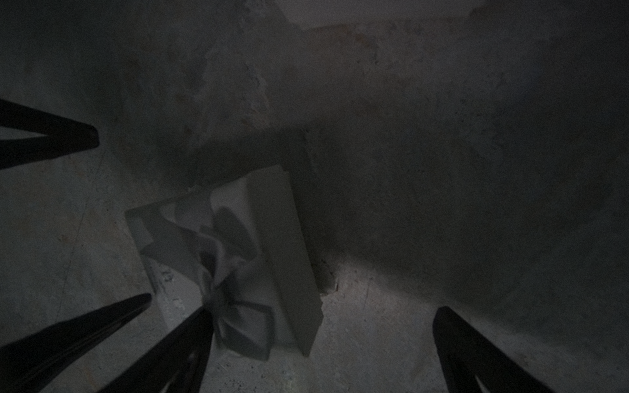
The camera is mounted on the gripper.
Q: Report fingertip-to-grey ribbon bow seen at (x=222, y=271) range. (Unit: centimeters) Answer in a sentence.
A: The Euclidean distance from the gripper fingertips to the grey ribbon bow seen at (x=222, y=271) is 4.6 cm.
